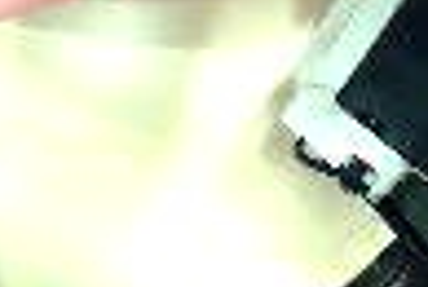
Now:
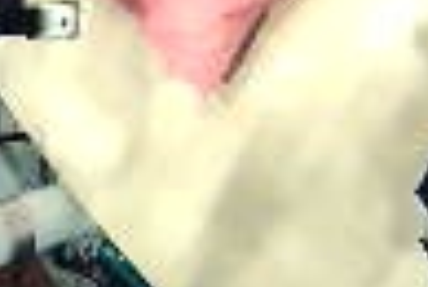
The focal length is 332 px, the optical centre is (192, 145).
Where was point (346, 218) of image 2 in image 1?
out of view
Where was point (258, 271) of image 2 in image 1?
out of view
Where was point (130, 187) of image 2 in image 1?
out of view
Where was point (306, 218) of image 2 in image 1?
out of view
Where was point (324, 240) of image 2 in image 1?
out of view
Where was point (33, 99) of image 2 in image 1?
out of view
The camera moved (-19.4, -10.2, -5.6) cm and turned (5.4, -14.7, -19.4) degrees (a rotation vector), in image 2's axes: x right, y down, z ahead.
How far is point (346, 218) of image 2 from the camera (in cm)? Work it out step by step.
In image 1: out of view, so can't triangulate
Depth ≈ 27.0 cm
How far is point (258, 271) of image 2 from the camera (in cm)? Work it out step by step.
In image 1: out of view, so can't triangulate
Depth ≈ 33.1 cm
